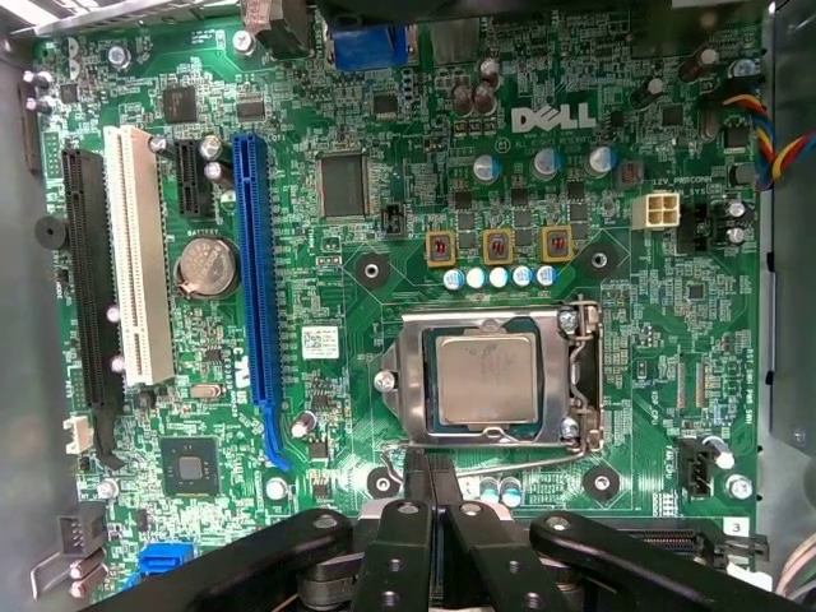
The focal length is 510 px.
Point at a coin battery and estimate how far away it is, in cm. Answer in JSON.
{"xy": [207, 268], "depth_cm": 17.4}
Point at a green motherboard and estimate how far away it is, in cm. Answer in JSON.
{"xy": [639, 320], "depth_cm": 16.5}
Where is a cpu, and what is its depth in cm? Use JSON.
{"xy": [481, 378], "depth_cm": 16.7}
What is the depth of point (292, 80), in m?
0.171
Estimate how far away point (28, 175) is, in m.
0.183
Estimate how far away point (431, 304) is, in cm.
17.2
